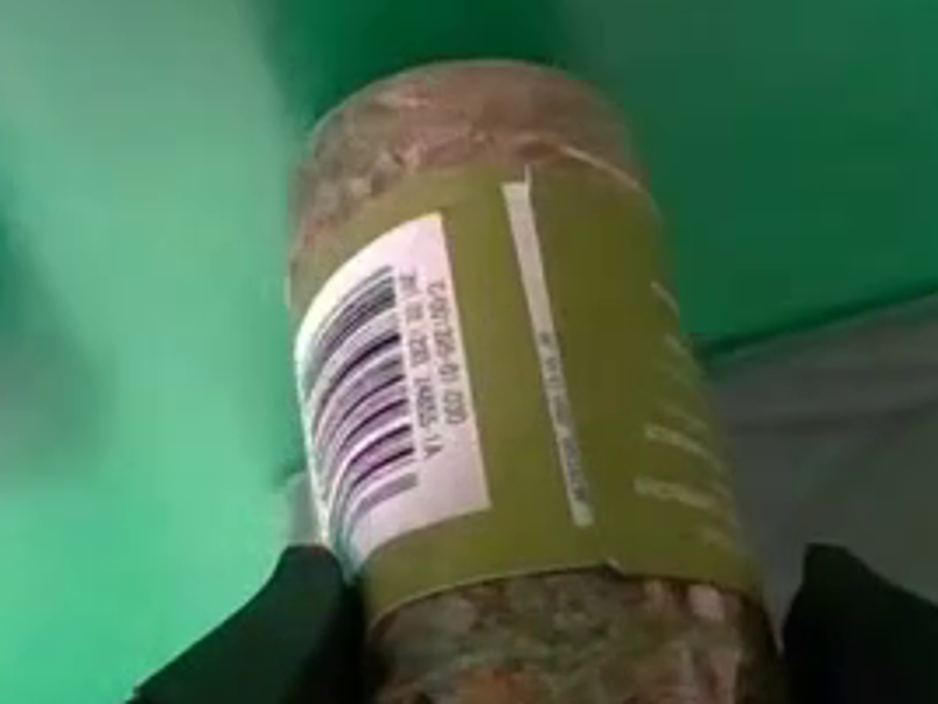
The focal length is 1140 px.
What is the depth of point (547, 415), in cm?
9.6
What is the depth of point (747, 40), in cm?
15.3
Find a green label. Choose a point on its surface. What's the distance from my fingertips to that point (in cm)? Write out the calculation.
Where the fingertips would meet: pixel (571, 611), depth ≈ 11.0 cm
Green label: pixel (512, 443), depth ≈ 9.5 cm
Ahead = object depth - fingertip depth = 9.5 - 11.0 = -1.5 cm
Right of the fingertips ≈ -0.6 cm
Down from the fingertips ≈ -1.7 cm
Total distance = sqrt(ahead^2 + right^2 + down^2) = sqrt((-1.5)^2 + (-0.6)^2 + (-1.7)^2) = 2.3 cm
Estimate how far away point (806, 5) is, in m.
0.150
